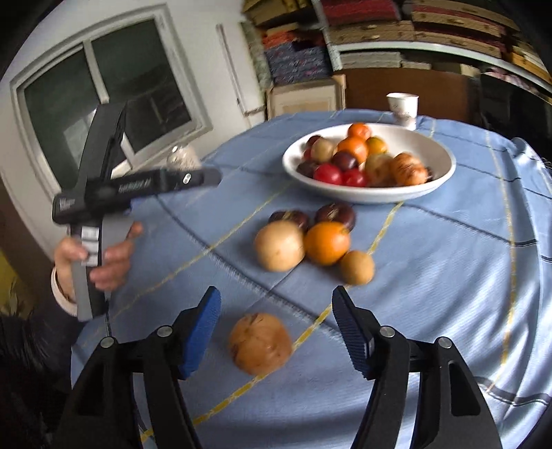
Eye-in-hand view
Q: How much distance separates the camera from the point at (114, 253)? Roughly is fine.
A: 160mm.
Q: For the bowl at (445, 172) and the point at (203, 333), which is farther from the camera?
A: The bowl at (445, 172).
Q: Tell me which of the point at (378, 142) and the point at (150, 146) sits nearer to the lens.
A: The point at (378, 142).
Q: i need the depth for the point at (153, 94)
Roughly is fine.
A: 1009mm.
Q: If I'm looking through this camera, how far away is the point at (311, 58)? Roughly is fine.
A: 1125mm.
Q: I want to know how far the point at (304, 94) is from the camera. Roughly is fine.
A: 1235mm.
